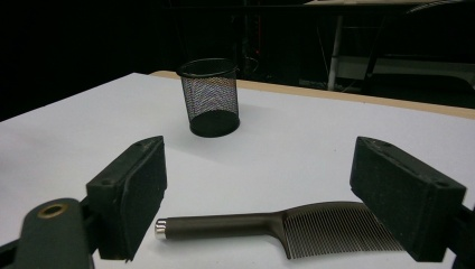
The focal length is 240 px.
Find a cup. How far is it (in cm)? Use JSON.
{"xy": [206, 75], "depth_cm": 32.2}
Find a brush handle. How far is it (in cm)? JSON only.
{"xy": [244, 224], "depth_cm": 21.7}
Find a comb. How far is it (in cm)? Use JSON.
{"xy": [334, 226], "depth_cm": 21.5}
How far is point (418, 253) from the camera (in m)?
0.067
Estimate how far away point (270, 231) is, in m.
0.218
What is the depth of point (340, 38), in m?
1.522
